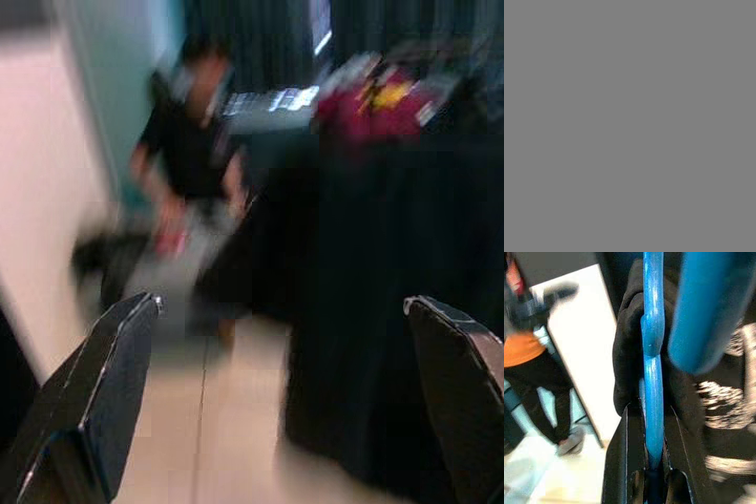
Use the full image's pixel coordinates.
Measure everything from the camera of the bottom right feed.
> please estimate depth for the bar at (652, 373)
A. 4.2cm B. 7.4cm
B
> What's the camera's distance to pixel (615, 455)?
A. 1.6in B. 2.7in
B
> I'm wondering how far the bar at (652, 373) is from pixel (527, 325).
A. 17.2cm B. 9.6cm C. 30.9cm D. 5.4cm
C
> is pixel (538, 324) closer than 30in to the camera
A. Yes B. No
A
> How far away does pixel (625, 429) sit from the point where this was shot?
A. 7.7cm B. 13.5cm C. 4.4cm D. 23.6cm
A
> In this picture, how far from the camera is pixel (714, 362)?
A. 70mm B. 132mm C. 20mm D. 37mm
A
